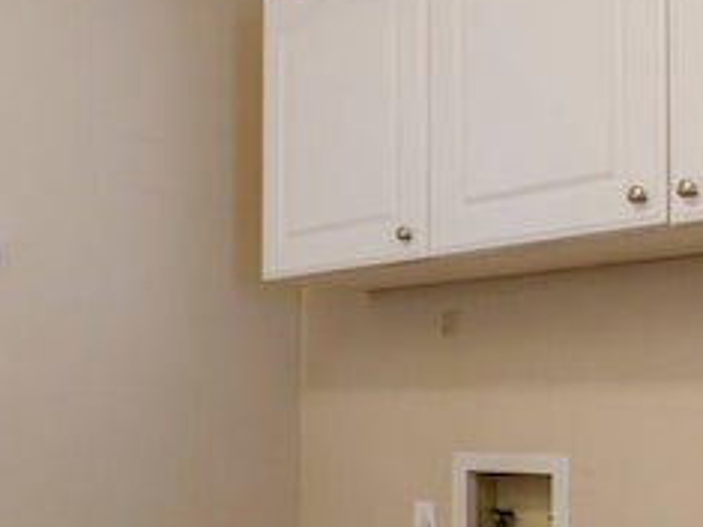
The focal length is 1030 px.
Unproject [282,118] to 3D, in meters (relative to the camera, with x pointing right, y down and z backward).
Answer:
(-0.15, -0.30, -2.25)

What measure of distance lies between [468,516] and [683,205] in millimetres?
904

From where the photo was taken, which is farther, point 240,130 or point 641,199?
point 240,130

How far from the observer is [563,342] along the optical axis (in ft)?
6.87

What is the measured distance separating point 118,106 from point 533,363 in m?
1.06

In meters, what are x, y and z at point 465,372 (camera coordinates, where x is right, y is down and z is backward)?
(0.24, 0.24, -2.26)

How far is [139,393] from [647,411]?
1069 millimetres

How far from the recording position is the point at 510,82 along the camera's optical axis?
187 centimetres

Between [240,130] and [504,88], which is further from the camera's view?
[240,130]

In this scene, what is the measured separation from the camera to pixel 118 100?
230cm

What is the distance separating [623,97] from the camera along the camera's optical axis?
1704 mm

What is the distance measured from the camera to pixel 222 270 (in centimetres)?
246

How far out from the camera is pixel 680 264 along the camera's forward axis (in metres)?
1.94

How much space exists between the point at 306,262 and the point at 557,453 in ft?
2.10

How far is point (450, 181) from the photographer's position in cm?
193

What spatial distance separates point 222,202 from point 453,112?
0.73 m

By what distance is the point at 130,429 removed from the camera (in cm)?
224

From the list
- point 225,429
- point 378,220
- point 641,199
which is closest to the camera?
point 641,199

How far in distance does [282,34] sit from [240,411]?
0.87 metres

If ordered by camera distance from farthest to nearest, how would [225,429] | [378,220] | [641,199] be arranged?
[225,429]
[378,220]
[641,199]

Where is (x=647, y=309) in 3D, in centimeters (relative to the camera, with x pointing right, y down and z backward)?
(55, 9, -198)

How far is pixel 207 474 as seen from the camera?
2368mm

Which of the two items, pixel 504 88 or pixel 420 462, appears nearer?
pixel 504 88
